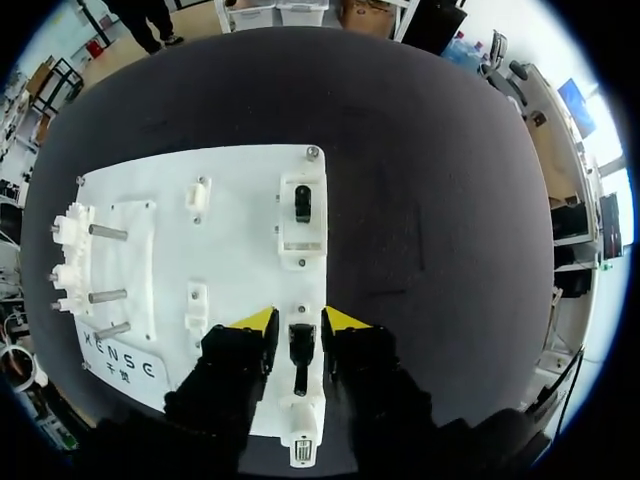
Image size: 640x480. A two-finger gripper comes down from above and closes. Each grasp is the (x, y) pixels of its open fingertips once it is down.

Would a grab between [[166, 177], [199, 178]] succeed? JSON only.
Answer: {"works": false, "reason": "misses"}

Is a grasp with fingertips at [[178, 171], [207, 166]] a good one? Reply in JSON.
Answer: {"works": false, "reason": "misses"}

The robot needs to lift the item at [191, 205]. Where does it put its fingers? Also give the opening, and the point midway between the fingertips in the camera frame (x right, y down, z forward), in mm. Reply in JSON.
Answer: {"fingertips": [[180, 200], [218, 199]], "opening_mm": 34, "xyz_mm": [-82, -25, 141]}

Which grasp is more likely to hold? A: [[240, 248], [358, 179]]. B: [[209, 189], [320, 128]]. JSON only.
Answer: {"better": "A", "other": "misses"}

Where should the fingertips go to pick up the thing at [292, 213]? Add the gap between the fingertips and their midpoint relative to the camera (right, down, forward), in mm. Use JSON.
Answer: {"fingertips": [[261, 213], [344, 215]], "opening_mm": 52, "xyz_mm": [-3, -12, 129]}

